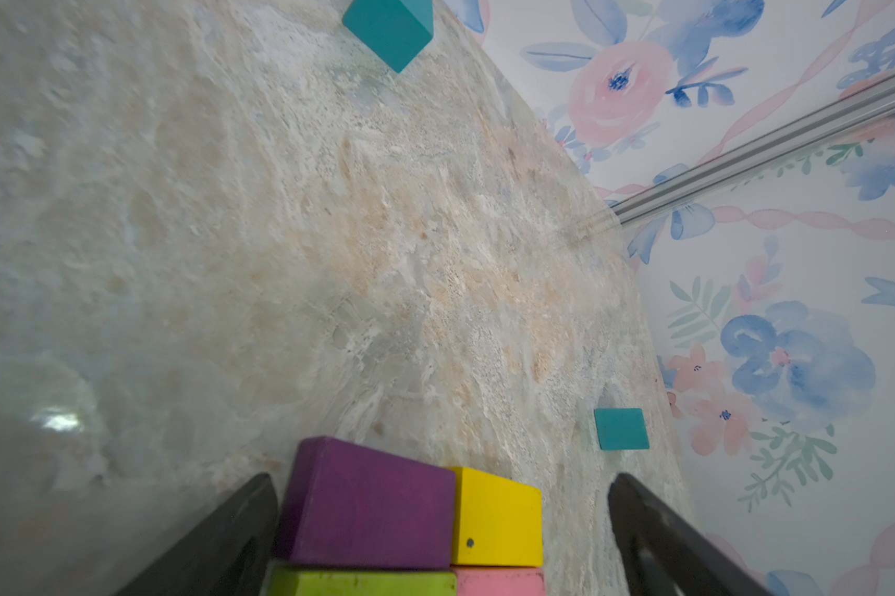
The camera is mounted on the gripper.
Query: Measured only along the gripper's pointing direction, how far away from the fingertips is the purple block at x=369, y=504 in m?
Result: 0.005 m
Query: which way in the cam pic up or down so the jaws face the purple block at x=369, y=504
(A) up
(B) down
Result: (B)
Query: Need to align with the yellow block at x=495, y=517: what's my horizontal and vertical correction?
(A) left: 0.021 m / down: 0.057 m
(B) right: 0.021 m / down: 0.057 m
(C) right: 0.021 m / up: 0.057 m
(D) left: 0.021 m / up: 0.057 m
Result: (B)
Query: What's the approach distance from the fingertips to the yellow block at x=495, y=517 in m?
Result: 0.027 m
Query: left or right of the gripper, the purple block at x=369, y=504?
(A) right
(B) left
Result: (B)
